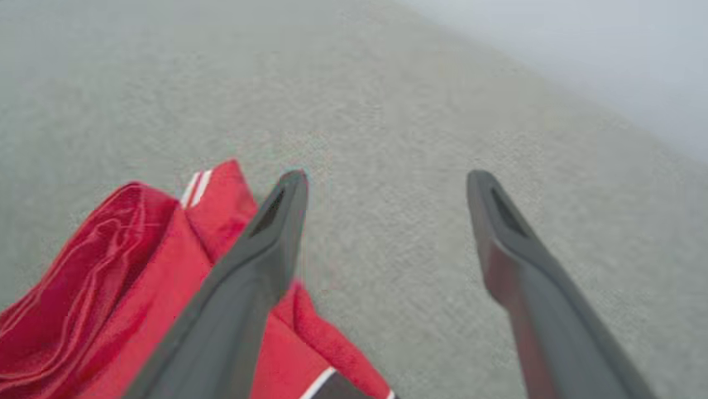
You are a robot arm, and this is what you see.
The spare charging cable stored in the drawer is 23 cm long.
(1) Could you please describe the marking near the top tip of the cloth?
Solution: White stripes
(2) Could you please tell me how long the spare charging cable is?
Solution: 23 cm
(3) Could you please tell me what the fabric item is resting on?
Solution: The fabric item is resting on a grey, speckled surface.
(4) depth of the spot at 418,20
(Unit: centimeters) Leave out the unit.
Solution: 42.8
(5) Estimate, in the real 3D scene, the distance from the red cloth at 103,329 to the spot at 674,361. (Unit: centimeters) Leave out the unit.
Solution: 25.9
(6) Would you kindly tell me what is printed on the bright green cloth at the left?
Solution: The cloth is red, not green.
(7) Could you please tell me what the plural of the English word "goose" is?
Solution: Geese
